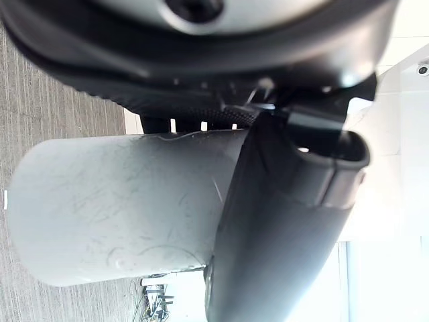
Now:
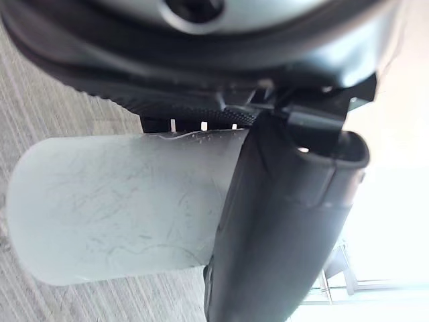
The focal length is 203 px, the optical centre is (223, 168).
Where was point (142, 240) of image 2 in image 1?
moved
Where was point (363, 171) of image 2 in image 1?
on the gripper
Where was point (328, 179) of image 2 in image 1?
on the gripper
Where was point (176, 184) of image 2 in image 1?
moved
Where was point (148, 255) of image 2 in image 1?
moved
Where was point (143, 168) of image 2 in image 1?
moved
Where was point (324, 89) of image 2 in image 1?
on the gripper
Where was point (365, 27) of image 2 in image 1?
on the gripper
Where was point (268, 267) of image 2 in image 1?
moved
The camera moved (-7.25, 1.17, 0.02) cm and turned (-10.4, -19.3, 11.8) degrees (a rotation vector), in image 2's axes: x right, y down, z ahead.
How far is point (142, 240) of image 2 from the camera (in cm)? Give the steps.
Same point in image 1: it moved, so can't triangulate
Depth by eye ≈ 8.5 cm
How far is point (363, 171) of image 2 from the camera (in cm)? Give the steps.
Same point in image 1: it moves with the camera, so can't triangulate
Depth by eye ≈ 5.5 cm
